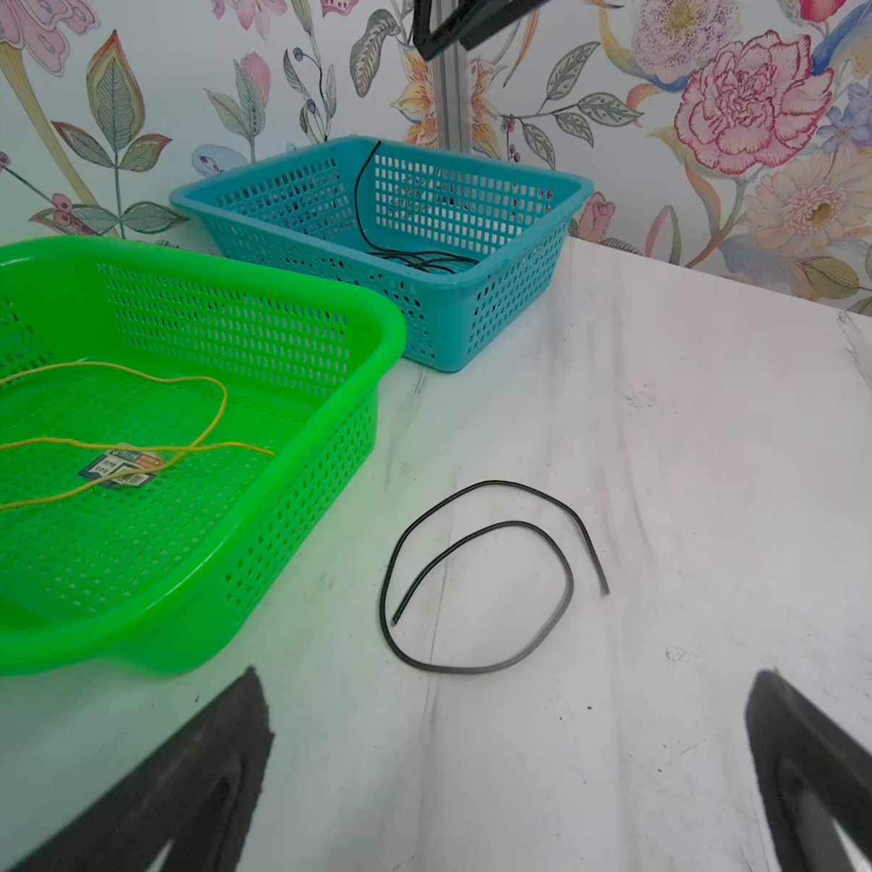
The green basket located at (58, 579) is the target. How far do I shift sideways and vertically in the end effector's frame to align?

You'd move 26.4 centimetres to the left and 11.7 centimetres down.

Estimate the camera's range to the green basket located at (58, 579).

28.6 centimetres, roughly.

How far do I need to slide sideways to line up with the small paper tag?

Just about 28.2 centimetres to the left.

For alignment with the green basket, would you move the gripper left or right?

It's left for the green basket.

